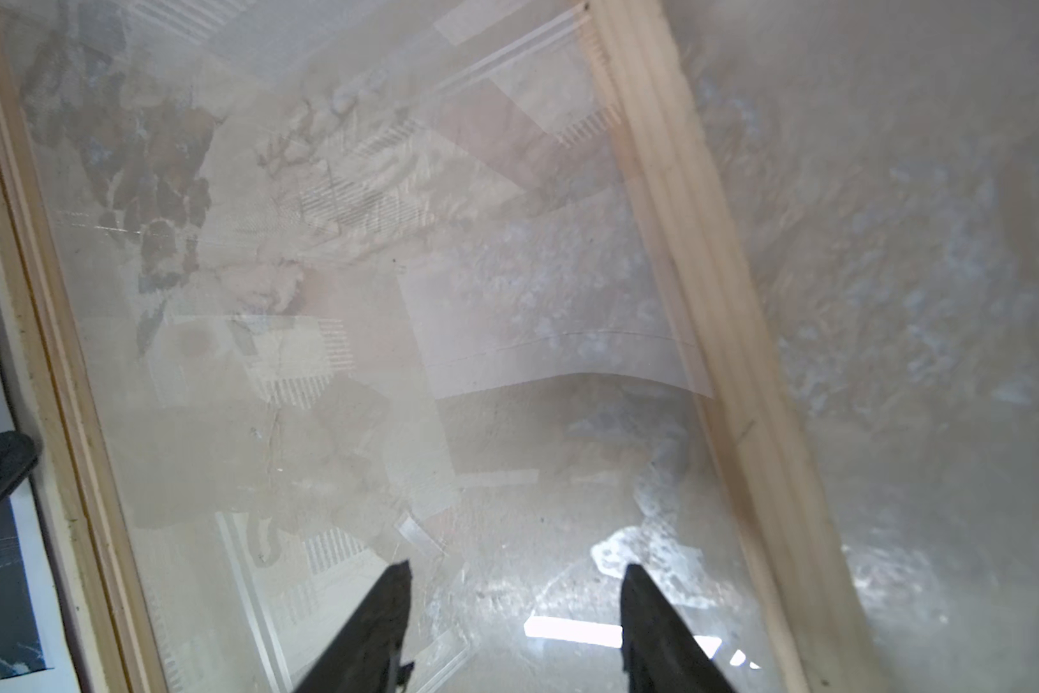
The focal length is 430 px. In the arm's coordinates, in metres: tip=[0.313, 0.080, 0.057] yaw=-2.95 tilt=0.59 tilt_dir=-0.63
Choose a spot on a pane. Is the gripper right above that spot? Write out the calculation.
Pane: at (391, 362)
Where the gripper would land: (567, 519)
Gap right in the image ≈ -0.064 m
Gap up in the image ≈ 0.044 m
Image right, in the arm's axes = (cos(yaw), sin(yaw)) = (cos(-2.95), sin(-2.95)) = (-0.982, -0.190)
Image up, in the arm's axes = (-sin(yaw), cos(yaw)) = (0.190, -0.982)
Move = gap right · image right + gap up · image up = -0.064 · (-0.982, -0.190) + 0.044 · (0.190, -0.982) = (0.071, -0.031) m
Target = tip + move = (0.313, 0.080) + (0.071, -0.031) = (0.384, 0.049) m
Distance to move = √(0.071² + (-0.031)²) = 0.077 m
Lined up (within 0.02 m)? 0.077 ≥ 0.02, so no
